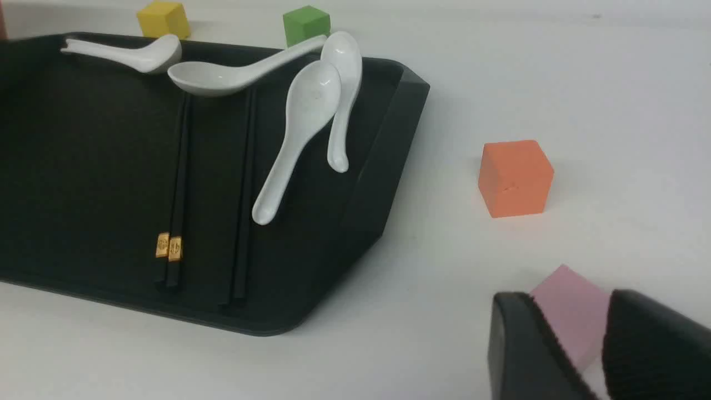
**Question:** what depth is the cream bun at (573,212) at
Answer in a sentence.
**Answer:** I don't see any cream bun in this image.

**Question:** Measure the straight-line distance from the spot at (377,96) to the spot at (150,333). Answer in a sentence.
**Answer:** I'd say 0.263 m.

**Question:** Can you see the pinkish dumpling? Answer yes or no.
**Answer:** No

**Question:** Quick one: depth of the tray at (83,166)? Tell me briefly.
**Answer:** Estimated at 0.373 m.

